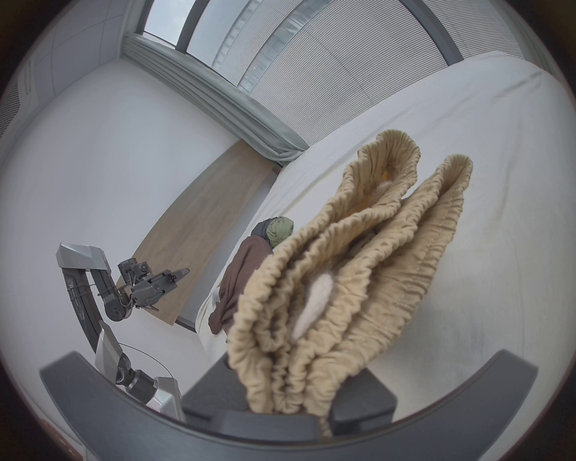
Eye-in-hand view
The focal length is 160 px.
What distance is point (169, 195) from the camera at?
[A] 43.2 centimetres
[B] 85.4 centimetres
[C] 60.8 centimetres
B
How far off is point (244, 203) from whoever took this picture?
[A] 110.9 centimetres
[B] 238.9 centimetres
A
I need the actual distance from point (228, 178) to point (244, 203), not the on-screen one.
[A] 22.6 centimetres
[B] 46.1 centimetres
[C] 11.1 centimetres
A
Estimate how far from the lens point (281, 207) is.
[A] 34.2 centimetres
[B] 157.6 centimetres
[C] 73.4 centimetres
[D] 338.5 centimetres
C
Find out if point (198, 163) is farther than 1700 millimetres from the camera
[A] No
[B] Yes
A
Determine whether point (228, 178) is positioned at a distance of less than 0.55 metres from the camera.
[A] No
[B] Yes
A
